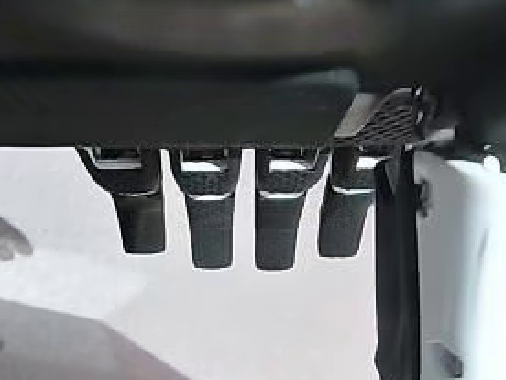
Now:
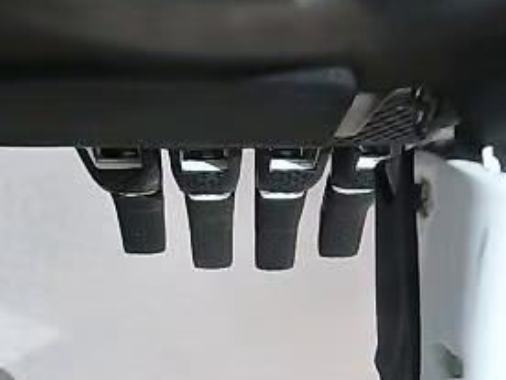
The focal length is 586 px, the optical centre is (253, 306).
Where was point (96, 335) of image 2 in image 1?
[183, 281]
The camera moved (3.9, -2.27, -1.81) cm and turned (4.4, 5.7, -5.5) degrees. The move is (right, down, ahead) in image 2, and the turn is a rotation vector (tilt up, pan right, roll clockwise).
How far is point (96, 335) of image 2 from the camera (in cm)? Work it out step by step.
Match in image 1: (183, 281)
Lens distortion: small
Corrected for the turn = (183, 281) rotated by (-4.4, -5.7, 5.5) degrees = (124, 316)
Disparity in x = 124 − 96 = 28 px
Pixels from centre = 124 − 253 = -129 px
Depth = (focal length × move right − pixels from centre × move ahead) ÷ disparity = (586 × 3.9 − (-129) × (-1.81)) ÷ 28 = (2285.4 − 233.49) ÷ 28 = 2051.91 ÷ 28 = 73.3 cm
